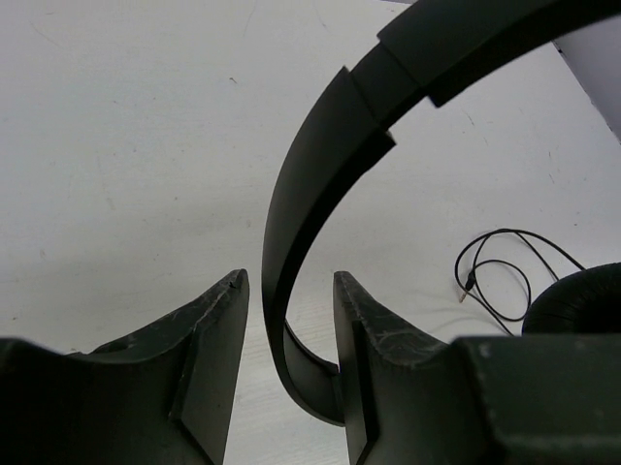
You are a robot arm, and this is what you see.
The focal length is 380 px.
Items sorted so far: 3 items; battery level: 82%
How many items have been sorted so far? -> 3 items
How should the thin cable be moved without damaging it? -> Lift it gently, without yanking or kinking it
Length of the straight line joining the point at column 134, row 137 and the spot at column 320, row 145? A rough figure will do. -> That's roughly 34 centimetres.
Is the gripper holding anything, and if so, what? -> It seems to be around a black curved band, perhaps a headphone headband
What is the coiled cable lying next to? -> A round black cushion-like part
